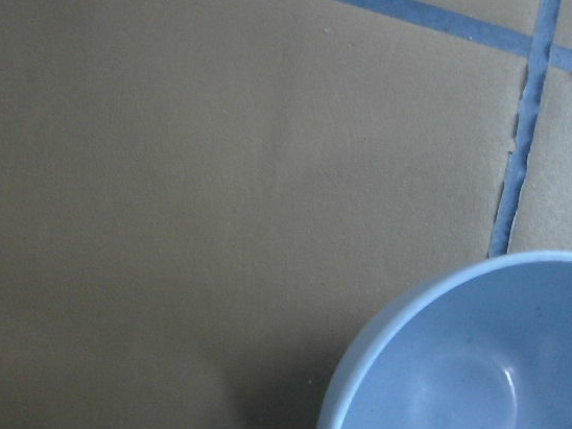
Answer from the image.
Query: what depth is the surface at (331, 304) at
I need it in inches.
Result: 7.9 inches
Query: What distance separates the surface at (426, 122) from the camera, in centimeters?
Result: 20.3 centimeters
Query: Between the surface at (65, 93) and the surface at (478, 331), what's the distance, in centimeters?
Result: 18.3 centimeters
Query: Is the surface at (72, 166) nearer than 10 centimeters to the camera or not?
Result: no
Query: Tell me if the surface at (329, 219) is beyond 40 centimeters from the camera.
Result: no
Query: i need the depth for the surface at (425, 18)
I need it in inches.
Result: 8.0 inches
